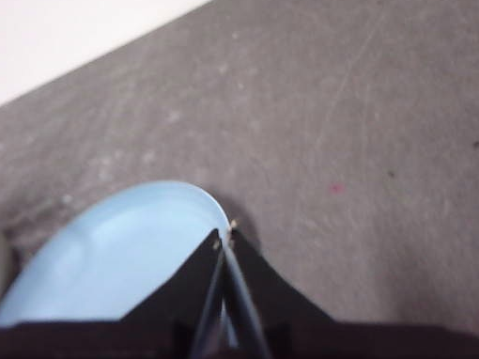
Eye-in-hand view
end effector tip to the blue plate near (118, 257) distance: 23 centimeters.
